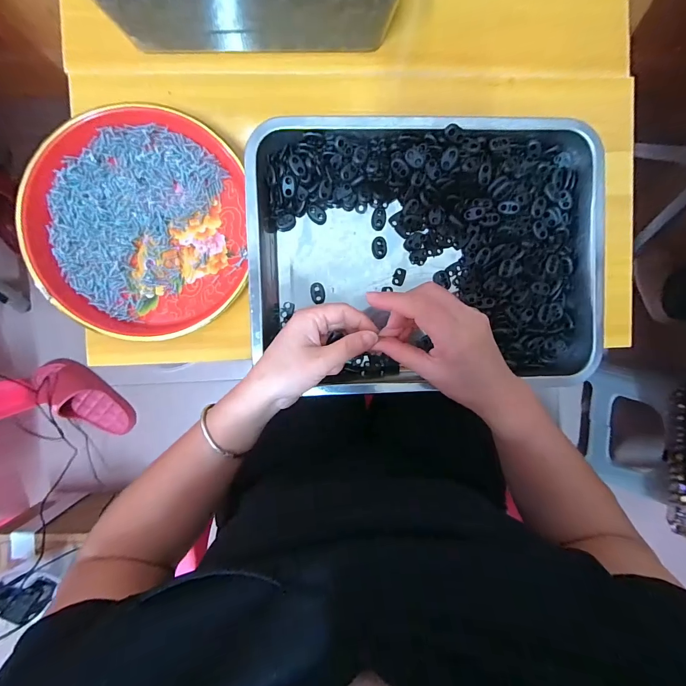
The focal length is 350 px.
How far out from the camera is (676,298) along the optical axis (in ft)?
2.457

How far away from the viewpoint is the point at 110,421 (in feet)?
2.781

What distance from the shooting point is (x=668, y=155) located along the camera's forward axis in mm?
731

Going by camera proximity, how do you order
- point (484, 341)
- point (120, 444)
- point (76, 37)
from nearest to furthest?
point (484, 341) → point (76, 37) → point (120, 444)

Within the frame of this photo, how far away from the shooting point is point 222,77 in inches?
14.83

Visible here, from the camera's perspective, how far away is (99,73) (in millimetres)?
365

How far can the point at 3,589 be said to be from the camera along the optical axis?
0.648 m

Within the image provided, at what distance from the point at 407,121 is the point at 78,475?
39.08 inches

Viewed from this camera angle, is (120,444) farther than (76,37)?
Yes

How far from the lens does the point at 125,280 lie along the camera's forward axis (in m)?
0.357

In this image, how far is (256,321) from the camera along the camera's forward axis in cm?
33.4

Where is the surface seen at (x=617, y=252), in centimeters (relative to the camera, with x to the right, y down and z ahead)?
(32.8, -10.8, 41.5)

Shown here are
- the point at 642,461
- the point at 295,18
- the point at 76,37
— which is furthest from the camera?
the point at 642,461

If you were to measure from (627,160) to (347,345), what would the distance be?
1.309 ft

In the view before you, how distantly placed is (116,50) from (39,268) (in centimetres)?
24.5

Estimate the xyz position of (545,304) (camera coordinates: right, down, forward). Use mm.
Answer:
(216, -41, 371)

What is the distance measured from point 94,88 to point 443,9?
15.21 inches

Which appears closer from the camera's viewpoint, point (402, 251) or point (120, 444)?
point (402, 251)

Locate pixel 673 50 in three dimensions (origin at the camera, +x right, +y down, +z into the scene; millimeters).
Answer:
(630, -559, 662)

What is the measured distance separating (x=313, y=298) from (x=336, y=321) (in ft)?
0.248

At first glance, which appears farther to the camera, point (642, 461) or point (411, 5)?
point (642, 461)

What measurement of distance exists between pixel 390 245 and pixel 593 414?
893 millimetres

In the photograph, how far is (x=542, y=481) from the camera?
1.058ft
